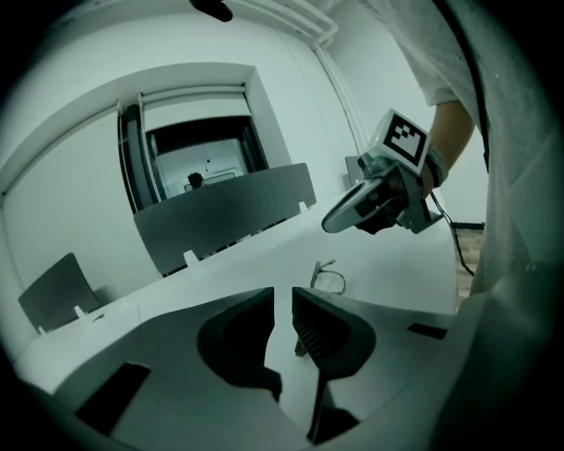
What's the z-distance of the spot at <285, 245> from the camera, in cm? Maybe 39.7 cm.
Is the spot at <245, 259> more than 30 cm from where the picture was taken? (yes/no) Yes
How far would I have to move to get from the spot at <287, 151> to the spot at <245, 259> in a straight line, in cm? About 66.7 cm.
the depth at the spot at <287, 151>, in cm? 73.9 cm, roughly.
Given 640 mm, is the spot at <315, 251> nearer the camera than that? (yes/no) Yes
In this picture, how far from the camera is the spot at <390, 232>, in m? Around 0.280 m.
